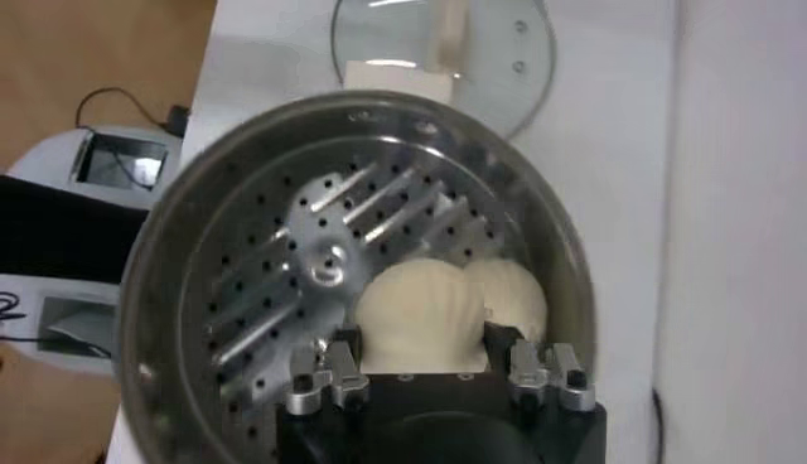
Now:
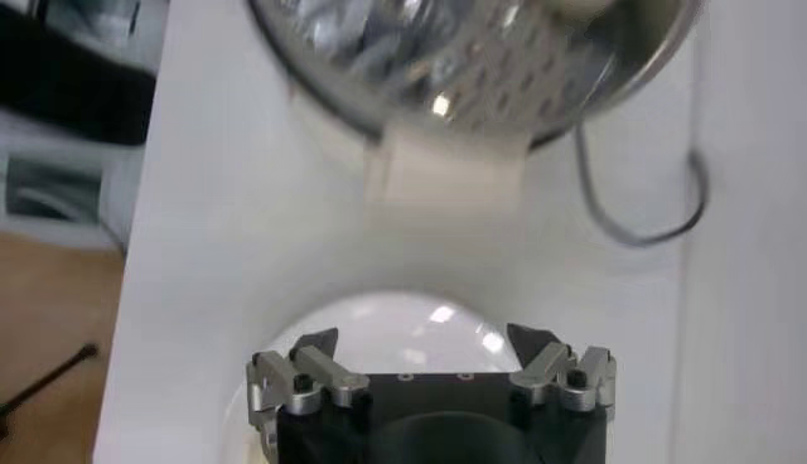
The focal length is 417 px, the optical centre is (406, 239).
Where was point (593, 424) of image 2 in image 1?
on the gripper
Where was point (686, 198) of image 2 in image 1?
[649, 436]
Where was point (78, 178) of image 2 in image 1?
[102, 312]
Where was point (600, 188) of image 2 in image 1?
hidden
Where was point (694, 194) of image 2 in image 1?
[655, 434]
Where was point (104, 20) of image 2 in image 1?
[135, 166]
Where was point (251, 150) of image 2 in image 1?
hidden
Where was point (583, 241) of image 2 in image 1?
out of view
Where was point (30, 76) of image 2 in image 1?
[60, 252]
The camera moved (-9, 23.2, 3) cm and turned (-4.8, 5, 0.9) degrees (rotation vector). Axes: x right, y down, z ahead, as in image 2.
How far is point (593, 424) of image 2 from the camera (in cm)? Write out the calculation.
Match in image 1: it moves with the camera, so can't triangulate
Estimated depth ≈ 14.1 cm
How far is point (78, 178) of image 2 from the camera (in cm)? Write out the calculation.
Match in image 1: (102, 312)
Lens distortion: small
Without the rotation = (102, 312) rotated by (4.8, -5, -0.9) degrees = (48, 286)
Parallax in y = 286 - 178 = 108 px
Pixels from centre = 286 - 239 = 47 px
Depth = (focal length * move down - pixels from centre * move ahead) / parallax = (417 * 23.2 - 47 * 3) / 108 = (9674.4 - 141) / 108 = 9533.4 / 108 = 88.3 cm
